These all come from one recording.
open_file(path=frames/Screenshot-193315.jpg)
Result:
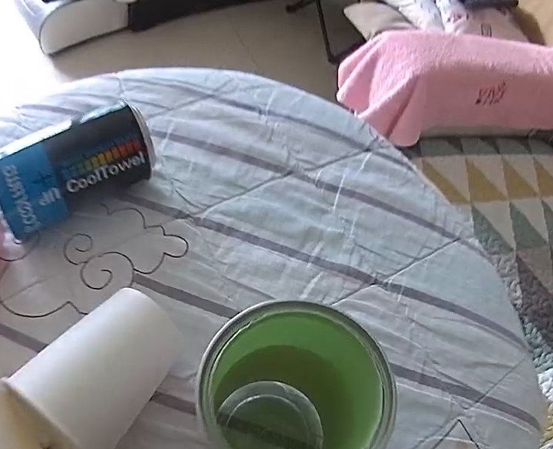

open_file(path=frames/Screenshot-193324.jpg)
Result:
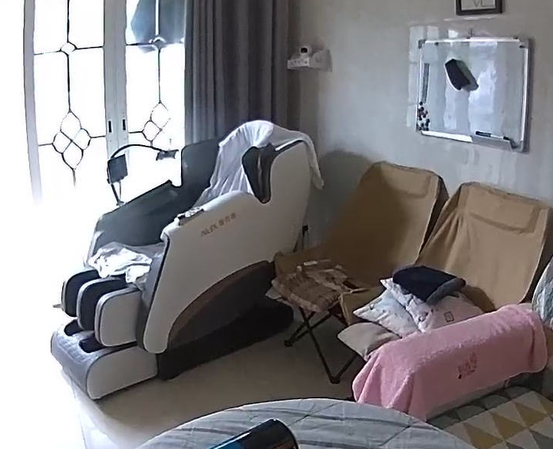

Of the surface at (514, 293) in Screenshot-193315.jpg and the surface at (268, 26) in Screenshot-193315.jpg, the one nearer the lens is the surface at (514, 293) in Screenshot-193315.jpg.
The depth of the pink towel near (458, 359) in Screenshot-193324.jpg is 1103 mm.
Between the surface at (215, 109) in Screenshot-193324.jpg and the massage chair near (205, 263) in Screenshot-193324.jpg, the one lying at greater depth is the surface at (215, 109) in Screenshot-193324.jpg.
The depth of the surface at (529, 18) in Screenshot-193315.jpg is 1180 mm.
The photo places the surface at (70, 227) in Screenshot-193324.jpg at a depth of 2765 mm.
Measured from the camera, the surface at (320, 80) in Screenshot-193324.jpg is 2721 mm away.
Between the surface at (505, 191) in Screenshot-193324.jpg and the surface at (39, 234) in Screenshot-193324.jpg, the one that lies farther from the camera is the surface at (39, 234) in Screenshot-193324.jpg.
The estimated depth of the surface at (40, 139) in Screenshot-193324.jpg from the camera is 2577 mm.
